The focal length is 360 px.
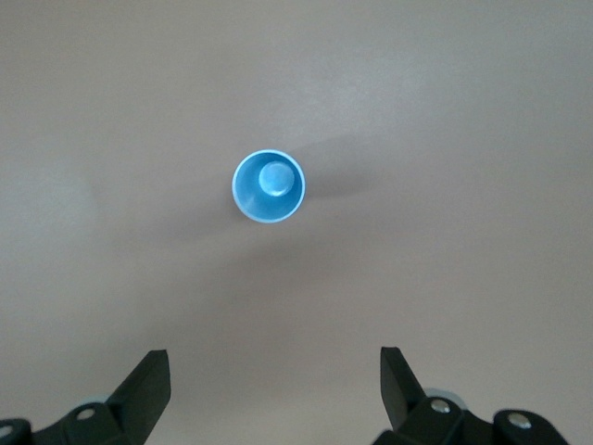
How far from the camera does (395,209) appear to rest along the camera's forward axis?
0.498 meters

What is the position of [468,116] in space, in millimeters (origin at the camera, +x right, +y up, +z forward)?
(224, 142, 470)

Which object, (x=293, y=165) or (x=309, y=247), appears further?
(x=309, y=247)

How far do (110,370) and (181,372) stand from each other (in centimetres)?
11.3

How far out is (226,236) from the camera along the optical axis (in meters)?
0.513

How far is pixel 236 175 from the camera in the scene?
394mm

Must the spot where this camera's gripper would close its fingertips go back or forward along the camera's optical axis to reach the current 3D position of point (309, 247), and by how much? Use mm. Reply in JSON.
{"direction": "forward", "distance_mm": 349}

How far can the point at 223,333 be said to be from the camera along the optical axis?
54.3cm

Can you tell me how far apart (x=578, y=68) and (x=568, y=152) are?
0.345 feet

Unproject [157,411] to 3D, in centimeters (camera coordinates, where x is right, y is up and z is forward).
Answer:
(-5.4, -7.2, 13.6)

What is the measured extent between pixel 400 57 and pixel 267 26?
0.176 metres

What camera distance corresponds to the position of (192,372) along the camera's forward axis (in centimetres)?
55.8

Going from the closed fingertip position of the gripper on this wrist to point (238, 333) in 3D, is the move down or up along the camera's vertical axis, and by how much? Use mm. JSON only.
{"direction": "down", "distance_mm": 106}

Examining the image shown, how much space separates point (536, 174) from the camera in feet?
1.578

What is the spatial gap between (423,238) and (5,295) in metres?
0.632

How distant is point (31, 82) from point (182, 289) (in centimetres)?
34.9

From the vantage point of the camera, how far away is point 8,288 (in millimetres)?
540

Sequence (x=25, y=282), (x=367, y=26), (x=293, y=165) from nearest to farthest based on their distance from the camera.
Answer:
(x=293, y=165)
(x=367, y=26)
(x=25, y=282)

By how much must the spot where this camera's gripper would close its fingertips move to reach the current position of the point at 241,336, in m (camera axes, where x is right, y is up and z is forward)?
(-0.076, -0.110, 0.380)

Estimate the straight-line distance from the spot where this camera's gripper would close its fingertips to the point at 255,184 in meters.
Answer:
0.330

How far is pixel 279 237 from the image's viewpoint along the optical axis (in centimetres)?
51.1

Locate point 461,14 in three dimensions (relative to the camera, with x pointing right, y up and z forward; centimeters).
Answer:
(20.4, 26.3, 44.5)

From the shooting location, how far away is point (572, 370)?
1.760 feet

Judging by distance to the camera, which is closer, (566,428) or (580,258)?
(580,258)

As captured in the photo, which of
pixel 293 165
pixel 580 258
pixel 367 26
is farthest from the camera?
pixel 580 258

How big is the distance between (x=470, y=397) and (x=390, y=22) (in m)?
0.553

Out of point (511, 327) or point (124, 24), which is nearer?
point (124, 24)
